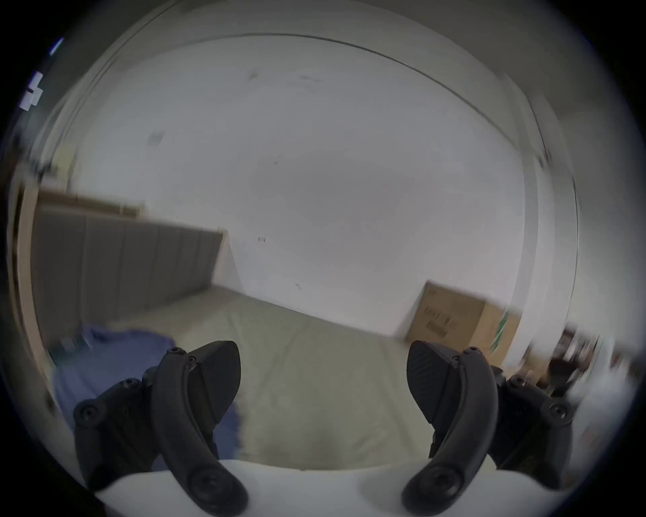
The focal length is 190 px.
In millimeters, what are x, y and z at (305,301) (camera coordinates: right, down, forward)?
(-119, 281, 1266)

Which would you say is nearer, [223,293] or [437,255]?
[223,293]

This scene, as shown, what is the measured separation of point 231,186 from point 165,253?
71.9 centimetres

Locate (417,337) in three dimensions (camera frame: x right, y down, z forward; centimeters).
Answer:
(65.7, 55.0, 116.8)

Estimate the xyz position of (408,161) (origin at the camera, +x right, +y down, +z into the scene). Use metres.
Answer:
(0.652, -0.753, 1.254)

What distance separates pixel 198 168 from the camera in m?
1.11

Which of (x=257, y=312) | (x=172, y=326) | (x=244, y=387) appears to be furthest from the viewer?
(x=257, y=312)

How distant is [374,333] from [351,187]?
3.462 feet

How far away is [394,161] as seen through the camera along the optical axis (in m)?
1.25

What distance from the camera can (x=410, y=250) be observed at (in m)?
1.31

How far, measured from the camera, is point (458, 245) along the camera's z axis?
1.35 m

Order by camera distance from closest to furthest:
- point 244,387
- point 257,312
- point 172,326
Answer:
point 244,387 < point 172,326 < point 257,312

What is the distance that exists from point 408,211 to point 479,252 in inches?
34.72

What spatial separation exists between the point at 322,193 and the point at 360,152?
429mm

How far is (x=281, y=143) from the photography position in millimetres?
1162

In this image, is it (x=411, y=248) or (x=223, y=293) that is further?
(x=411, y=248)

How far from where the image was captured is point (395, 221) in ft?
4.21

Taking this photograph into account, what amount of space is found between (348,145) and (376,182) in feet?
1.11

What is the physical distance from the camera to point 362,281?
129.8 centimetres

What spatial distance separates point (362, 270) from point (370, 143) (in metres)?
0.94

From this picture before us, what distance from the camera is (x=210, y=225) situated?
1.16m

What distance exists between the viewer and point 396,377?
29.74 inches
